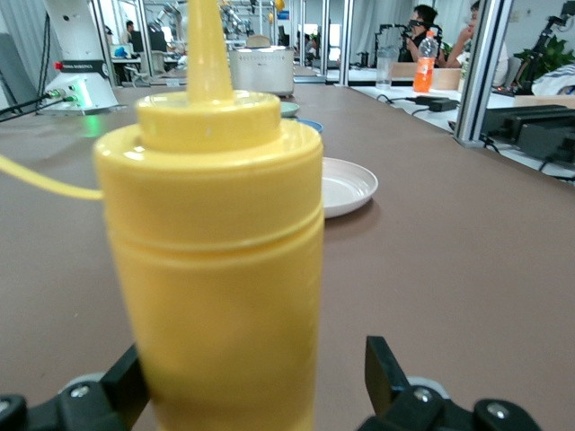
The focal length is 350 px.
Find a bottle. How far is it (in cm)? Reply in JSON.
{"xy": [210, 261], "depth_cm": 8.1}
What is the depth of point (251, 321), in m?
0.091
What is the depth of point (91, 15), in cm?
101.3
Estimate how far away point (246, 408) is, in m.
0.106
